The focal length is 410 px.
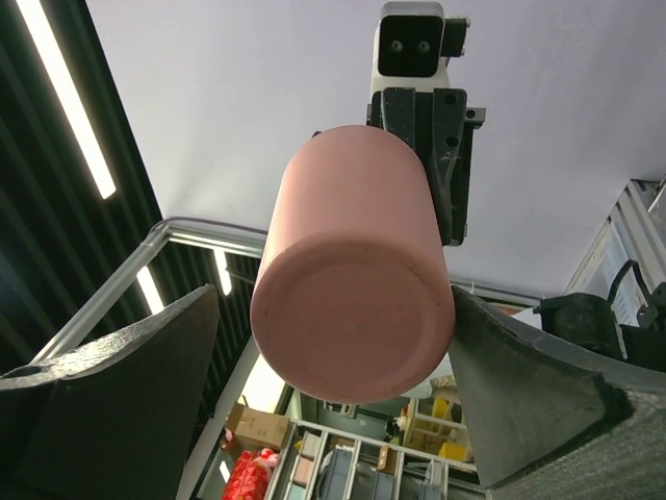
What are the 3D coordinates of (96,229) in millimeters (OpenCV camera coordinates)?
(-1333, -122, 2271)

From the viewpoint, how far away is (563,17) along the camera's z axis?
52.4cm

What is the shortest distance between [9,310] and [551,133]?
91.70 inches

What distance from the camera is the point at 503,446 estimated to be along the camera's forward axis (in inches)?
3.78

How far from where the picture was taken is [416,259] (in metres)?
0.112

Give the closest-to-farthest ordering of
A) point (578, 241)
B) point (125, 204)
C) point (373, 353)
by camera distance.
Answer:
point (373, 353) < point (578, 241) < point (125, 204)

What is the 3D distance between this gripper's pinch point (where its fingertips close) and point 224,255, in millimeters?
3642

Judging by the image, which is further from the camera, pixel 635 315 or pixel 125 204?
pixel 125 204

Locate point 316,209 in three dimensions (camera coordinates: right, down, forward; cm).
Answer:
(-0.5, -1.3, 12.6)

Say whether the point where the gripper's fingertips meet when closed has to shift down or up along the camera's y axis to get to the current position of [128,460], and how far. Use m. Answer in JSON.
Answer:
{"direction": "down", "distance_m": 0.027}

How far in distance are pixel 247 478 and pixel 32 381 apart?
12.584 ft

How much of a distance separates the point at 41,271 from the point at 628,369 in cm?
246.4

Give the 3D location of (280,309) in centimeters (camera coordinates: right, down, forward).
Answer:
(-1.6, 1.7, 12.1)

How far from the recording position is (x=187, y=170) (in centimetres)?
86.3

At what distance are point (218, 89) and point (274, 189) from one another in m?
0.215

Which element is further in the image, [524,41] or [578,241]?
[578,241]

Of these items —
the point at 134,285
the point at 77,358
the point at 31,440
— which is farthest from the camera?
the point at 134,285

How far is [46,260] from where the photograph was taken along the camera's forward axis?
2.026 meters

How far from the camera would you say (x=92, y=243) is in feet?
7.402

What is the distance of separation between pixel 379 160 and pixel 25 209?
2.237m

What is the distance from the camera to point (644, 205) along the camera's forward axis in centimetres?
59.1

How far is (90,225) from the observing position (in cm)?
222.2

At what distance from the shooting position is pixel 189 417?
0.119 metres

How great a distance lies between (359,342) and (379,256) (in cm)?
2.9

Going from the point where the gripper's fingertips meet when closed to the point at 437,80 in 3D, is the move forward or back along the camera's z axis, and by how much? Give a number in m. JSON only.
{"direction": "forward", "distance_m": 0.133}

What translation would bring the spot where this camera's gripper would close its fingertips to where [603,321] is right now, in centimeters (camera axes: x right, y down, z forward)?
(29.0, 5.8, 28.0)

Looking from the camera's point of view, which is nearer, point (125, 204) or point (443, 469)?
point (125, 204)
